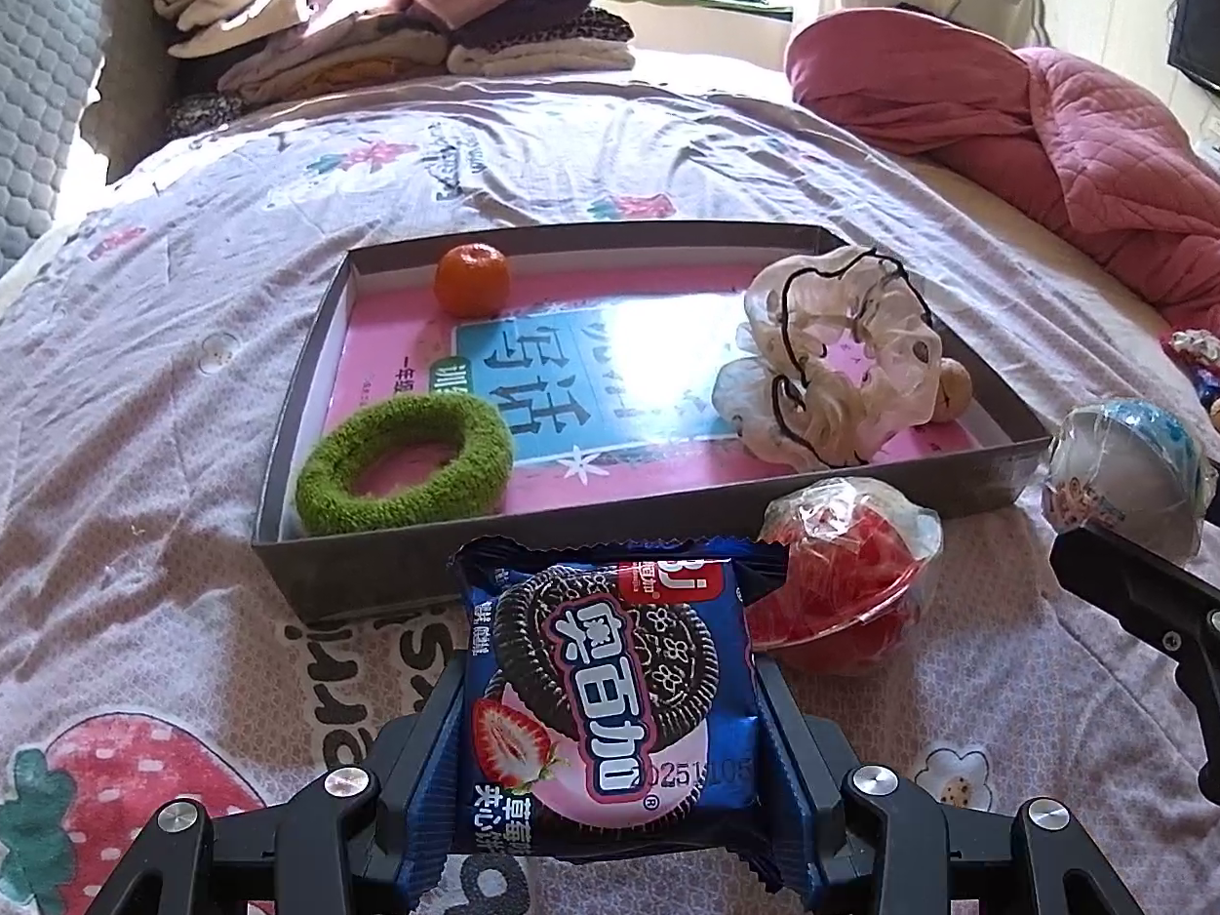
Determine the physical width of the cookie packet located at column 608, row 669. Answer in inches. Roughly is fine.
approx. 2 in
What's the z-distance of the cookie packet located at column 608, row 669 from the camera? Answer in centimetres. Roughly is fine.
approx. 10 cm
